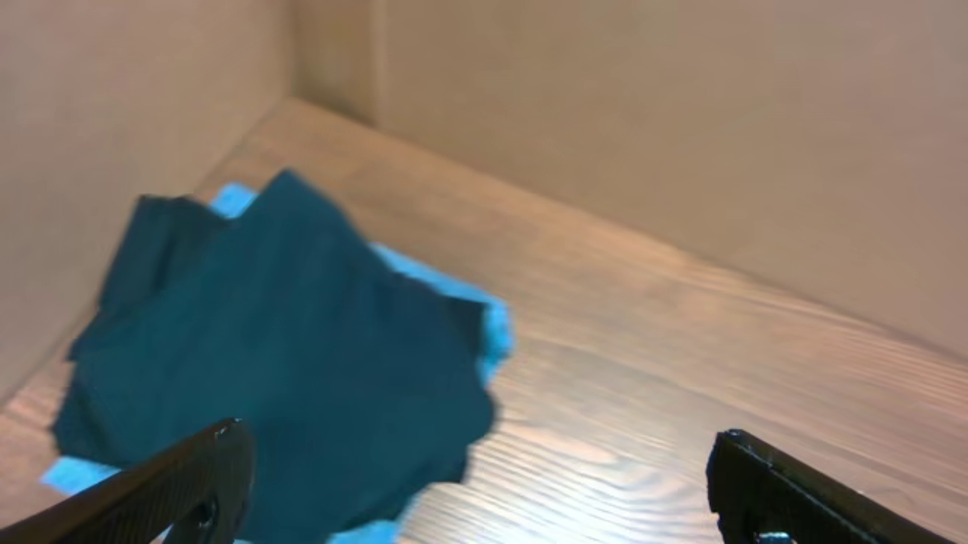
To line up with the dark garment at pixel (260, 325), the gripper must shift left.
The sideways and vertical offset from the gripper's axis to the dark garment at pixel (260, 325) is 14.5 cm left and 9.7 cm down.
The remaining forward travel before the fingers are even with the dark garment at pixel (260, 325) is 19.7 cm.
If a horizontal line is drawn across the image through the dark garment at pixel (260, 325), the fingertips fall below it.
